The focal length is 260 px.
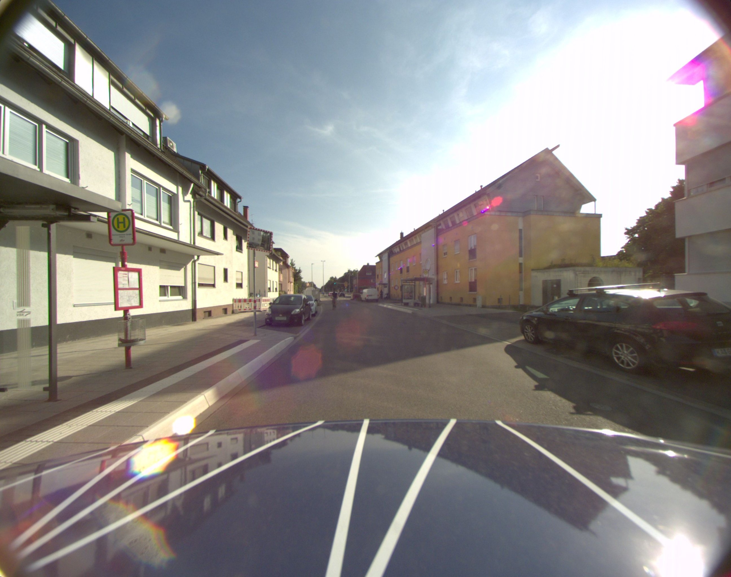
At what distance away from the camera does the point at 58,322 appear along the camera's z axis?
6.55 meters

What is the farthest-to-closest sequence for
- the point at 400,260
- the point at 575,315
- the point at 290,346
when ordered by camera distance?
1. the point at 400,260
2. the point at 290,346
3. the point at 575,315

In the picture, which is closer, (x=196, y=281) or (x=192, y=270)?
(x=192, y=270)

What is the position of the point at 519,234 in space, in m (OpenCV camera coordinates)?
(12.42, -4.60, 20.85)

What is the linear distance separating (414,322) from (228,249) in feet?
42.6

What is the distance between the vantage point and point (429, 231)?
2906 centimetres

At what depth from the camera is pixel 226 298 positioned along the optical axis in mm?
16713

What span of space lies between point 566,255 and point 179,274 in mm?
26278

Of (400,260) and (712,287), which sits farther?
(400,260)

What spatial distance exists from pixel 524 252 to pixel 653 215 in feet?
45.1

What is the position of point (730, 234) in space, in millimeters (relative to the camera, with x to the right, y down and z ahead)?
(11536, -1796, 8152)

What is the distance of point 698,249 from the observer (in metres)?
8.97

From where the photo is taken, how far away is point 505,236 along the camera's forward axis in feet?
67.2

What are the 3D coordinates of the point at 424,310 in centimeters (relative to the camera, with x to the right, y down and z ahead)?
(424, 143, 1893)

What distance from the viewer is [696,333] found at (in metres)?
4.02

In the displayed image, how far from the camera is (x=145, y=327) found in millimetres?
9415

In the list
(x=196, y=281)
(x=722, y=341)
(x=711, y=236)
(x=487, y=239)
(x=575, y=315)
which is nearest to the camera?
(x=722, y=341)

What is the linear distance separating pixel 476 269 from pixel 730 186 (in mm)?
14199

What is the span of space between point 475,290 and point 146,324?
21.2m

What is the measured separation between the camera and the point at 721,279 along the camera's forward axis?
825cm

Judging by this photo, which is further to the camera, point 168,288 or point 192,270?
point 192,270

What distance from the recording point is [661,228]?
21914 millimetres

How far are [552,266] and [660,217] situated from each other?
13926 millimetres
